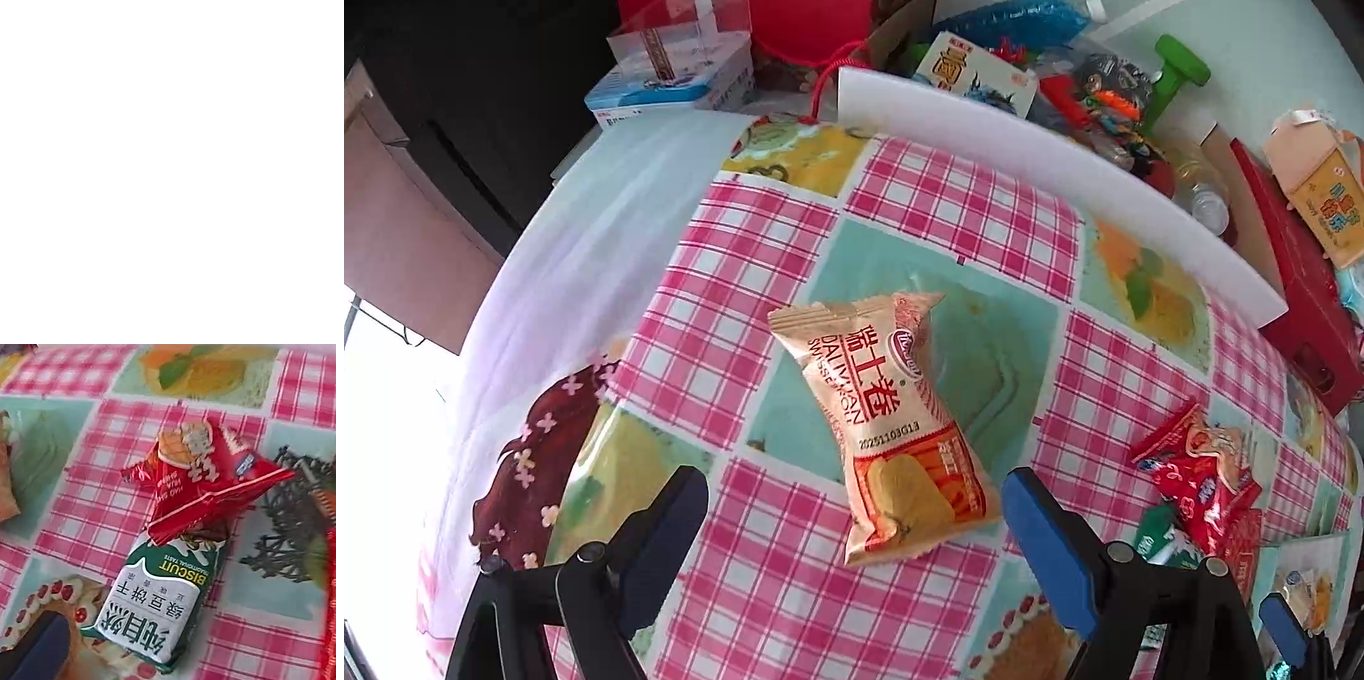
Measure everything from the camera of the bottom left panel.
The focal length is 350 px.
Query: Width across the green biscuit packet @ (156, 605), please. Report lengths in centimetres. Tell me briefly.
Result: The green biscuit packet @ (156, 605) has a width of 4 centimetres.
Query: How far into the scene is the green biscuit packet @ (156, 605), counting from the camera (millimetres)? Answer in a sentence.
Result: The camera sees the green biscuit packet @ (156, 605) at a depth of 153 millimetres.
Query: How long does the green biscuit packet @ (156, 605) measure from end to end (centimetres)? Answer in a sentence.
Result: The estimated length of the green biscuit packet @ (156, 605) is 6 centimetres.
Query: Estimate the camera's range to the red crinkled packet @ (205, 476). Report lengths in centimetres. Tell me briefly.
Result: The depth of the red crinkled packet @ (205, 476) is 16 centimetres.
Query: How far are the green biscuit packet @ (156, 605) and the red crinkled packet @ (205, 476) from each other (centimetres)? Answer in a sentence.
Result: As the crow flies, the green biscuit packet @ (156, 605) to the red crinkled packet @ (205, 476) is 6 centimetres.
